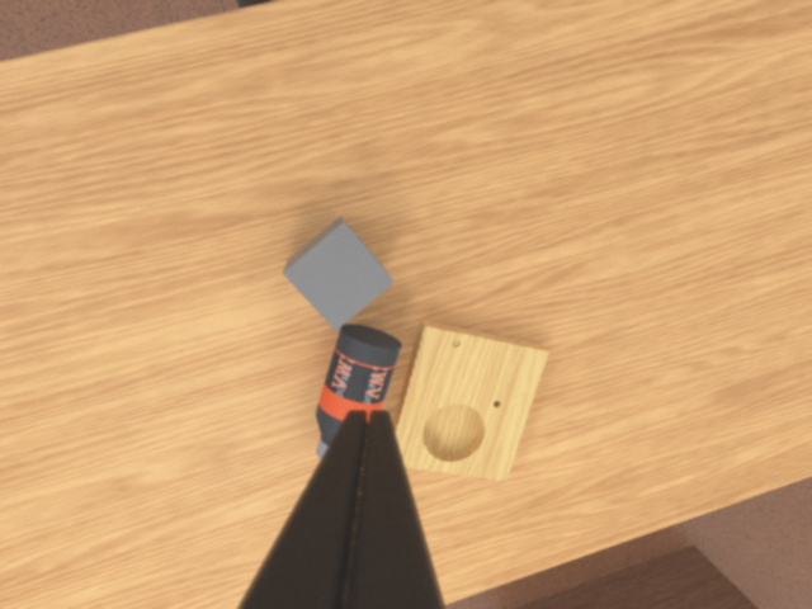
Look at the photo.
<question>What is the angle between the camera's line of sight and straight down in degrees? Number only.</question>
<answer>17</answer>
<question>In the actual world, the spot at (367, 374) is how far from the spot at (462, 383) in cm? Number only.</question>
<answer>9</answer>
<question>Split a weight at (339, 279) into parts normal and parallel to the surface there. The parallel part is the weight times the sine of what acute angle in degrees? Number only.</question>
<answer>0</answer>
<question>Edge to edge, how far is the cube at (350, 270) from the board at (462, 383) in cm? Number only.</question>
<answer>5</answer>
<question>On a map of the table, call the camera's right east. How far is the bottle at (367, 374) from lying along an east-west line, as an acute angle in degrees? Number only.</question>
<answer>72</answer>
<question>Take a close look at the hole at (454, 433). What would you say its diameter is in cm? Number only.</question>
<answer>5</answer>
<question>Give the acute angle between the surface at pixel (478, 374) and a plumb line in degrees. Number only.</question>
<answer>90</answer>
